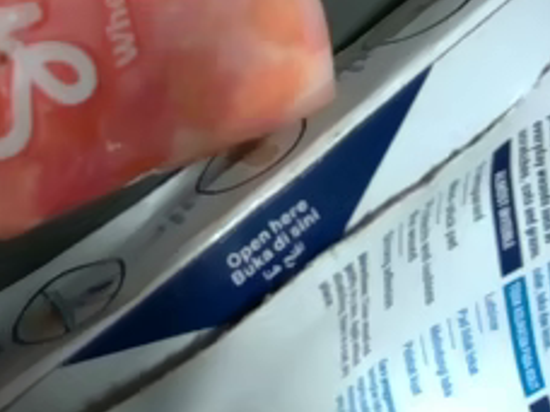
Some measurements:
So how far away from us is pixel (324, 193) in this picture?
Options: 8.3 centimeters | 1.7 centimeters | 3.8 centimeters | 18.1 centimeters
8.3 centimeters

Let me know the depth of pixel (51, 254).
Options: 8.5 centimeters | 12.3 centimeters
8.5 centimeters

Determine the distance from pixel (247, 246) to pixel (529, 186).
Options: 3.8 centimeters | 2.3 centimeters
3.8 centimeters

What's the depth to pixel (529, 186)?
Options: 9.9 centimeters | 3.1 centimeters | 5.5 centimeters | 17.7 centimeters
9.9 centimeters

